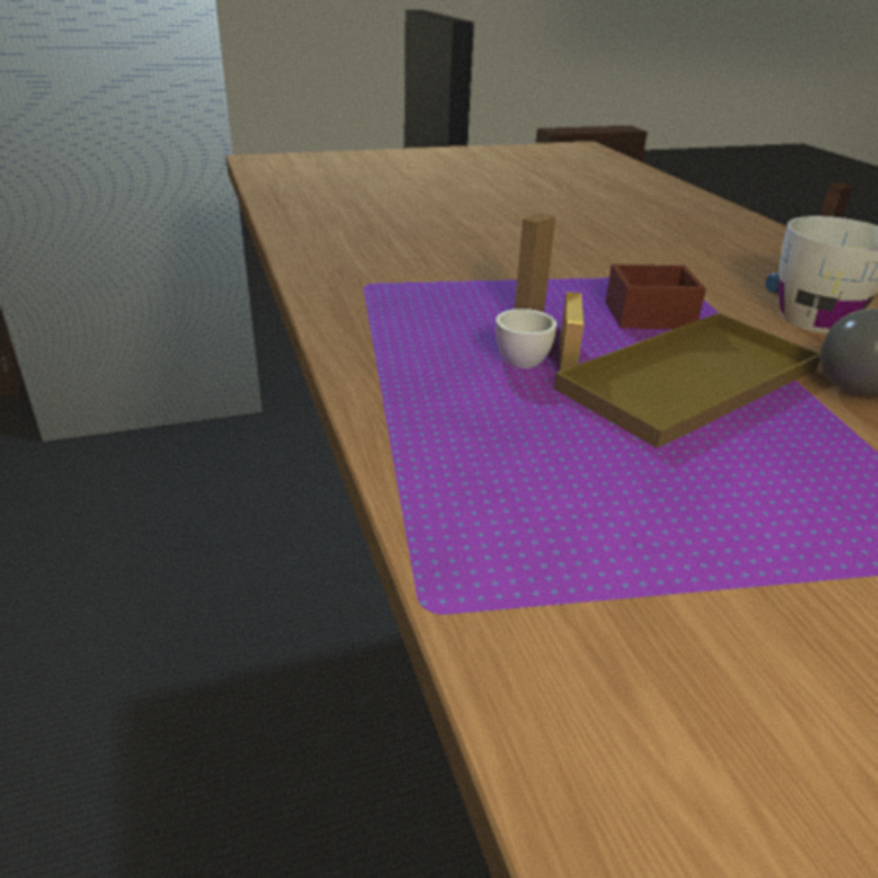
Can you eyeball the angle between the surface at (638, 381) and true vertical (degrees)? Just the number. 90
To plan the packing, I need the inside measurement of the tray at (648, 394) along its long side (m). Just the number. 0.198
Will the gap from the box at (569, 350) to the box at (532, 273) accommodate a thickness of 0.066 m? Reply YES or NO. NO
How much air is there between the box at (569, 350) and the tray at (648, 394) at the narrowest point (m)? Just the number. 0.005
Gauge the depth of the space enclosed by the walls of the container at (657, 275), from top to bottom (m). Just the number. 0.034
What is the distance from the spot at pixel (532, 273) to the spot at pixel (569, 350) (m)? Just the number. 0.102
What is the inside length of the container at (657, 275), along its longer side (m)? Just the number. 0.060
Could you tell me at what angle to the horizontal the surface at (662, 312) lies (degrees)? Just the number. 90
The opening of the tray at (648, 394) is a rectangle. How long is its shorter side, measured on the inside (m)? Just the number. 0.094
